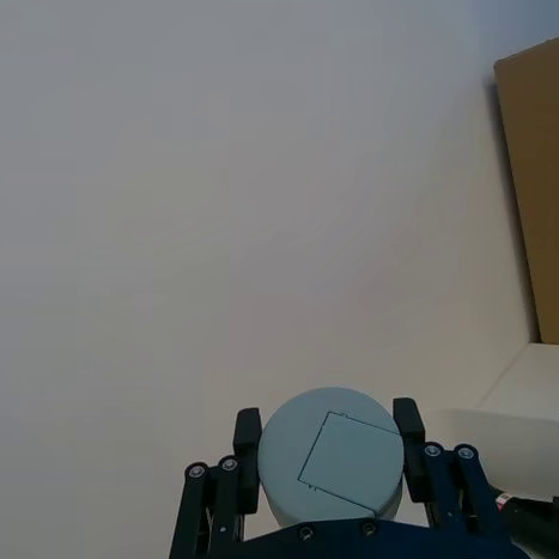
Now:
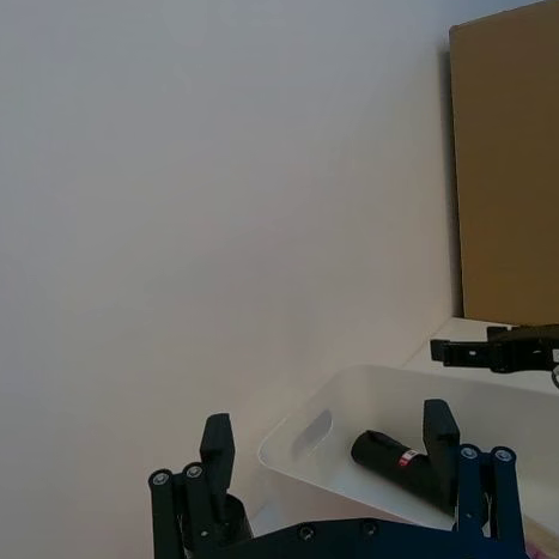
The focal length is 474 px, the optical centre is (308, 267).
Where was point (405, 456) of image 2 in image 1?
[498, 500]
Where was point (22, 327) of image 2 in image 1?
[142, 411]
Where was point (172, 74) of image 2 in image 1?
[245, 167]
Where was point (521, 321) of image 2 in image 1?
out of view
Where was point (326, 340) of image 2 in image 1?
[405, 384]
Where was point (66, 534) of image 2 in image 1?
out of view
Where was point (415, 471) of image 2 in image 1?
[510, 514]
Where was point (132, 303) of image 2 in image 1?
[229, 376]
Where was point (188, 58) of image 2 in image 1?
[257, 149]
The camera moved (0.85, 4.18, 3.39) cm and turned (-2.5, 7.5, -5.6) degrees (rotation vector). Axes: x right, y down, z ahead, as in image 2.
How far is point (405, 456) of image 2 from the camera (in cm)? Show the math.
Same point in image 1: (498, 500)
Lens distortion: small
Without the rotation = (498, 500) rotated by (2.5, -7.5, 5.6) degrees = (405, 480)
Parallax in y = 480 - 456 = 24 px
Pixels from centre = 480 - 267 = 213 px
Depth = (focal length * move down - pixels from centre * move ahead) / parallax = (474 * 4.18 - 213 * 3.39) / 24 = (1981.32 - 722.07) / 24 = 1259.25 / 24 = 52.5 cm
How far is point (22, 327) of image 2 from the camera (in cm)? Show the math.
Same point in image 1: (142, 411)
Lens distortion: small
Without the rotation = (142, 411) rotated by (2.5, -7.5, 5.6) degrees = (58, 376)
Parallax in y = 376 - 327 = 49 px
Pixels from centre = 376 - 267 = 109 px
Depth = (focal length * move down - pixels from centre * move ahead) / parallax = (474 * 4.18 - 109 * 3.39) / 49 = (1981.32 - 369.51) / 49 = 1611.81 / 49 = 32.9 cm
